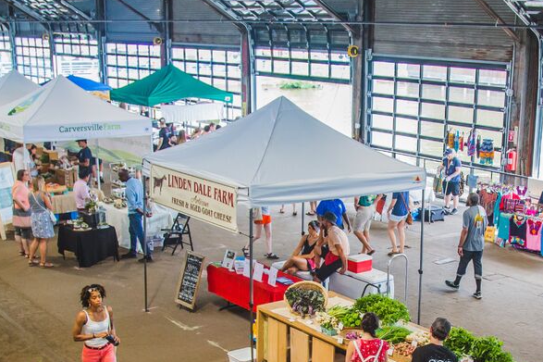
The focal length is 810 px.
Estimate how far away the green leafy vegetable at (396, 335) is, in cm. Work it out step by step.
Edge pixels: (378, 333), (410, 333)
Physical span ≈ 32.8 cm
Span in pixels = 410 - 378 = 32 px
Distance = focal length × physical span / span in pixels = 810 × 32.8 / 32 = 830.2 cm
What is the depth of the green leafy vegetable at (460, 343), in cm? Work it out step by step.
Edge pixels: (446, 341), (471, 352)
Physical span ≈ 26.4 cm
Span in pixels = √((471 - 446)² + (352 - 341)²) = 27 px
Distance = focal length × physical span / span in pixels = 810 × 26.4 / 27 = 792.0 cm
